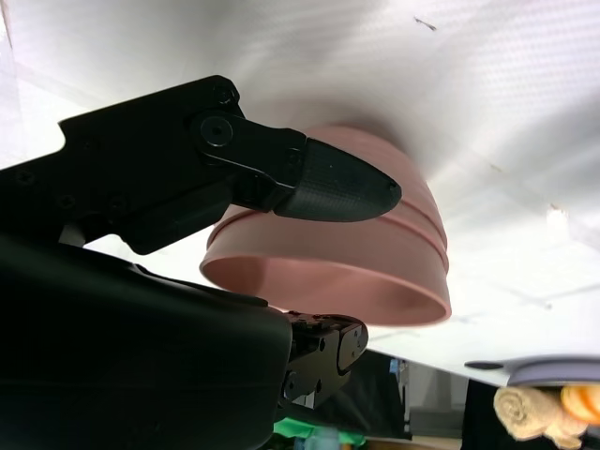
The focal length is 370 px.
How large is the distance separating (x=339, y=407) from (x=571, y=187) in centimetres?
79.8

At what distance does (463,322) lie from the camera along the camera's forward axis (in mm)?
440

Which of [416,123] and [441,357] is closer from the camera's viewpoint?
[416,123]

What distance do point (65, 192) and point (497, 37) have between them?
6.97 inches

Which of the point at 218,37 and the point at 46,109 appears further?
the point at 46,109

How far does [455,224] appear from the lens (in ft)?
0.933

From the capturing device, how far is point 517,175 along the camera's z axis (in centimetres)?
23.2

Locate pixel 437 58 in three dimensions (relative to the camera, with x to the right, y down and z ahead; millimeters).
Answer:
(64, -80, 174)

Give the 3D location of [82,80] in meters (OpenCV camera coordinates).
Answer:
(-0.126, -0.085, 0.211)

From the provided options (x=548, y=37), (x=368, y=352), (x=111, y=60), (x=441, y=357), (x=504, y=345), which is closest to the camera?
(x=548, y=37)

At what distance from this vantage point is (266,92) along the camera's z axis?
0.204 metres

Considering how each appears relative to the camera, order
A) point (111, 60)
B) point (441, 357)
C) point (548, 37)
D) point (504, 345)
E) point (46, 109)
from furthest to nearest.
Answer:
1. point (441, 357)
2. point (504, 345)
3. point (46, 109)
4. point (111, 60)
5. point (548, 37)

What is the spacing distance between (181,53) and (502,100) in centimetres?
16.6

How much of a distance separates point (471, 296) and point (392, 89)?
0.270 m

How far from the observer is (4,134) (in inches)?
10.45

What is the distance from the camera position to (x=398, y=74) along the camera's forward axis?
0.603ft

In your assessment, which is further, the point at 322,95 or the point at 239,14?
the point at 322,95

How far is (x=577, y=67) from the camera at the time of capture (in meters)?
0.168

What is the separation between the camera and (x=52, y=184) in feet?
0.224

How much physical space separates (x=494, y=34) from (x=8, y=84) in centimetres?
26.6

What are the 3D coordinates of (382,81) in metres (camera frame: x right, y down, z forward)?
(0.041, -0.075, 0.188)

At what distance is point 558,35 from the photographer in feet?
0.512

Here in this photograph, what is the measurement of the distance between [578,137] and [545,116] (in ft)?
0.088
